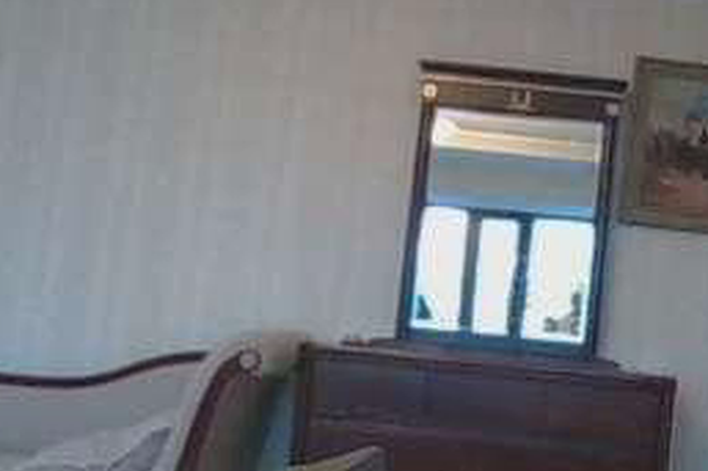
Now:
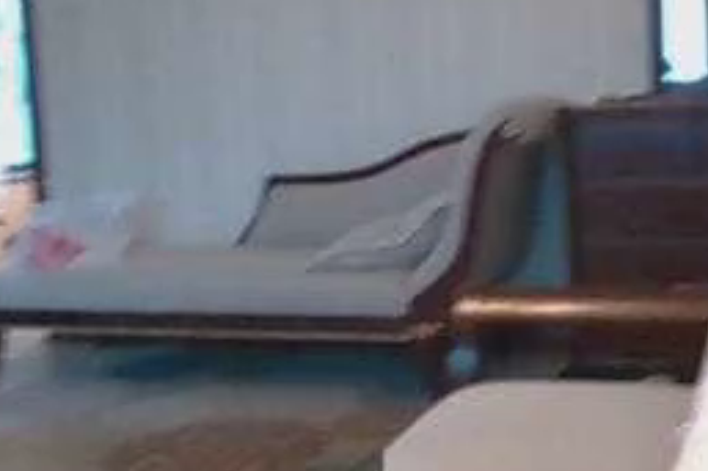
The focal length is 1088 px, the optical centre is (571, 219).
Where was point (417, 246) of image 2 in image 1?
[129, 468]
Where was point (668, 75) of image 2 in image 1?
[412, 322]
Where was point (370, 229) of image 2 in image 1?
[79, 445]
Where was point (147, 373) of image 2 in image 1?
out of view
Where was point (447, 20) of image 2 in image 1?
[202, 240]
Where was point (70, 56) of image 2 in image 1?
out of view
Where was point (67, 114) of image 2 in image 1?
out of view
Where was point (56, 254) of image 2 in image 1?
out of view
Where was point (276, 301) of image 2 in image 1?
out of view
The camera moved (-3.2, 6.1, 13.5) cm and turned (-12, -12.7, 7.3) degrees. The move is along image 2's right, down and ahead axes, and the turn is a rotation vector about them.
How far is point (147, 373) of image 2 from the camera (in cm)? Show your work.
In image 1: out of view, so can't triangulate
Estimated depth ≈ 363.2 cm
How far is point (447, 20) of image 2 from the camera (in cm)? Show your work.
In image 1: (202, 240)
Lens distortion: small
With the camera's turn undone = (202, 240) rotated by (12, 12.7, -7.3) degrees = (444, 44)
Disparity in y = 44 - 20 = 24 px
Pixels from centre = 44 - 219 = -175 px
Depth = (focal length × move down - pixels from centre × move ahead) / disparity = (1088 × 6.1 - (-175) × 13.5) / 24 = (6636.8 - (-2362.5)) / 24 = 8999.3 / 24 = 375.0 cm
